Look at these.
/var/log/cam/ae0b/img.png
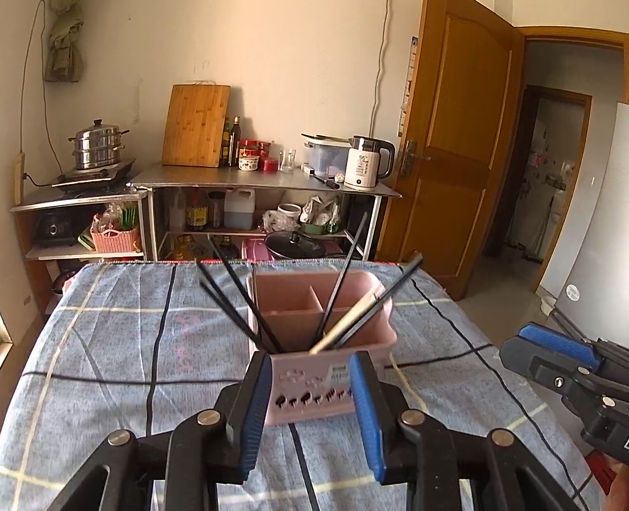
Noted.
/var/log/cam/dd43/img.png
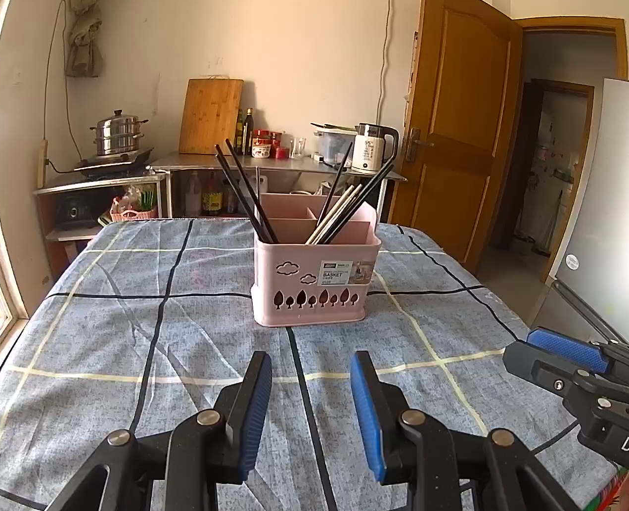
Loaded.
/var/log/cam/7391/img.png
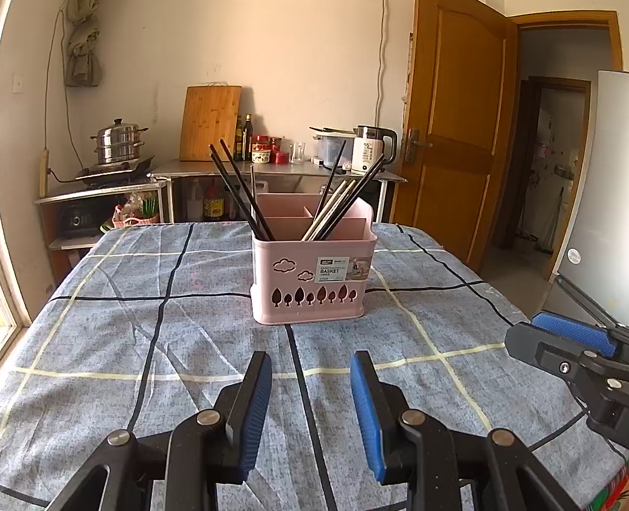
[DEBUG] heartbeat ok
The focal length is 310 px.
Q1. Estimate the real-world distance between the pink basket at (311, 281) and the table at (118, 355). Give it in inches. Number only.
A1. 9.6

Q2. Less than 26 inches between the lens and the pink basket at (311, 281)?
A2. yep

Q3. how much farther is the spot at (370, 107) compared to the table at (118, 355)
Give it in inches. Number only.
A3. 55.4

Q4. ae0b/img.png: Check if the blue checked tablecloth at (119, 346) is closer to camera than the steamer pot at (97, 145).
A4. yep

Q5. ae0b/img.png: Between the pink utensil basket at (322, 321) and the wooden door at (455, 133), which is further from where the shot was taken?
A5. wooden door

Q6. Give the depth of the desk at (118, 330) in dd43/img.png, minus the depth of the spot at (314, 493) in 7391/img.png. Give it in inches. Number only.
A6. 5.2

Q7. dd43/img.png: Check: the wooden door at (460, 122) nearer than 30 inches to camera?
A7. nope

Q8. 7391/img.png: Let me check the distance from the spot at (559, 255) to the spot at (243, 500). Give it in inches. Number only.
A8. 122.1

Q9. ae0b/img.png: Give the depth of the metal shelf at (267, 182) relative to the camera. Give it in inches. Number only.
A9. 50.0

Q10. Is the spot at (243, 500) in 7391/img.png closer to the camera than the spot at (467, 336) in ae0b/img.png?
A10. yep

